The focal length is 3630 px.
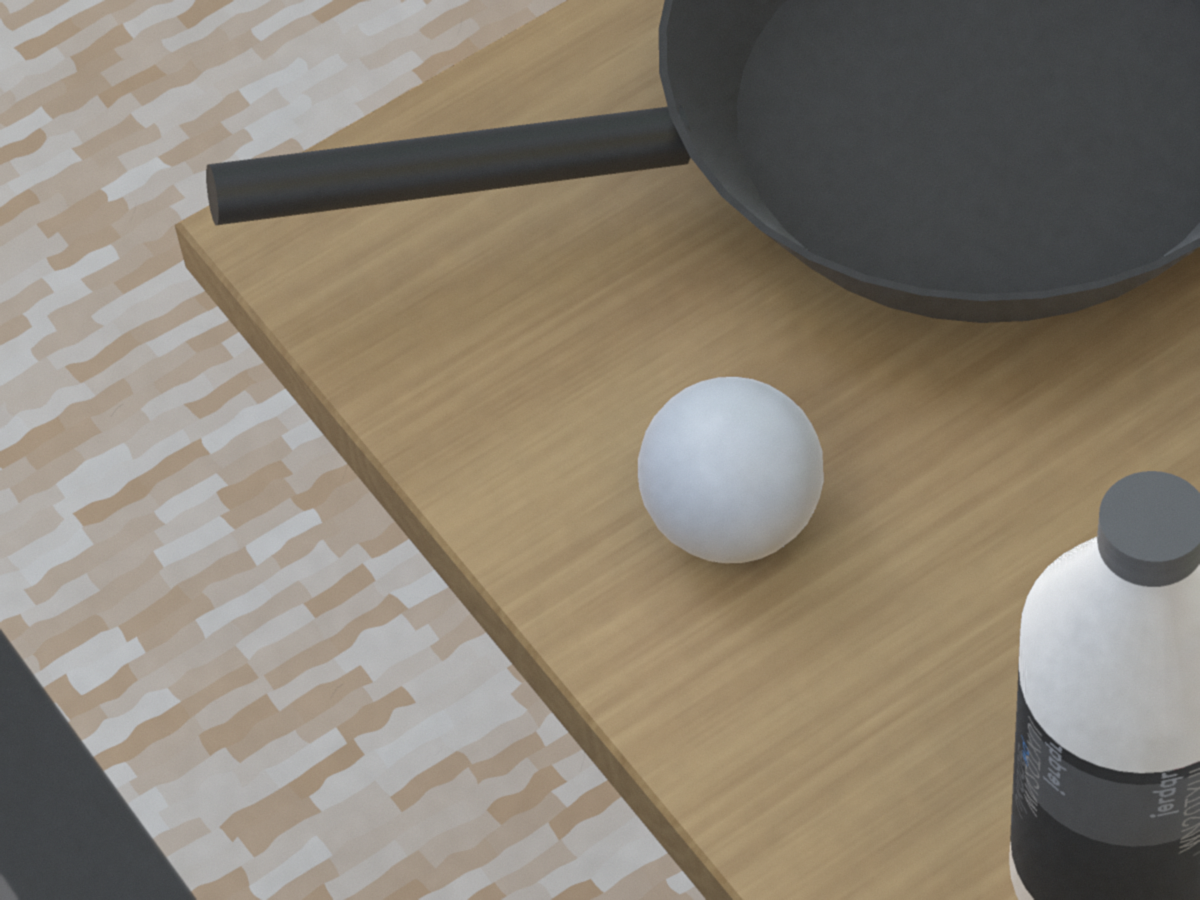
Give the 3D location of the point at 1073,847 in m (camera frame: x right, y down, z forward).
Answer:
(0.143, 0.120, 1.095)

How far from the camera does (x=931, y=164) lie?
4.357ft

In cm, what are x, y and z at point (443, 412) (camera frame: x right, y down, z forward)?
(-5.5, -1.3, 128.5)

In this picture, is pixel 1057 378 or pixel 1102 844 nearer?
pixel 1102 844

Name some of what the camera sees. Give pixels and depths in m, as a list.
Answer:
- ball (730, 470): 1.193 m

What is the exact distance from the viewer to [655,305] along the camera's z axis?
4.282ft

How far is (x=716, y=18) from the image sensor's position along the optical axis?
1.349 m

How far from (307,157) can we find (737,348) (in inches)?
6.57

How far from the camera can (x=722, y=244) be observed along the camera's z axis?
4.327ft

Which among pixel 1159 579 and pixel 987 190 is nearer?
pixel 1159 579

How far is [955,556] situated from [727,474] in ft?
0.309

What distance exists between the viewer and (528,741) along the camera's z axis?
81.65 inches

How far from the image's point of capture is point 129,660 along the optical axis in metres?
2.124

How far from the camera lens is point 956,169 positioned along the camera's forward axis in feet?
4.350

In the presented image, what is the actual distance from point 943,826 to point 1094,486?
0.143 m

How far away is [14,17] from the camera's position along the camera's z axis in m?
2.418

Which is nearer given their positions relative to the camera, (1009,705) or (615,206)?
(1009,705)

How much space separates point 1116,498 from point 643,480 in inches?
9.75
